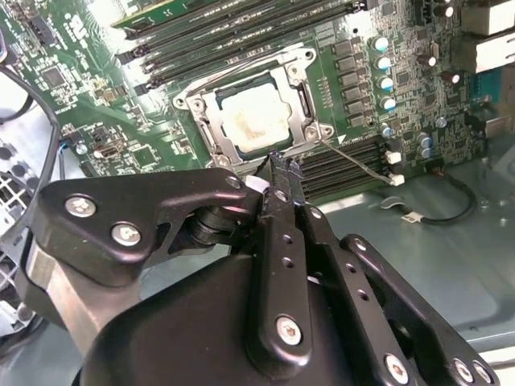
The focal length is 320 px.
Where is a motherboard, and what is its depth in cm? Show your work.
Location: (172, 84)
Endpoints: (47, 101), (488, 101)
Span in the image = 488 - 47 = 441 px
Physical span ~ 31.1 cm
Depth = focal length * physical span / span in the image = 320 * 31.1 / 441 = 22.6 cm
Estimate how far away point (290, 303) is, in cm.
6.9
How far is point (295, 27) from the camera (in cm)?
20.0
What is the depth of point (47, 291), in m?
0.072
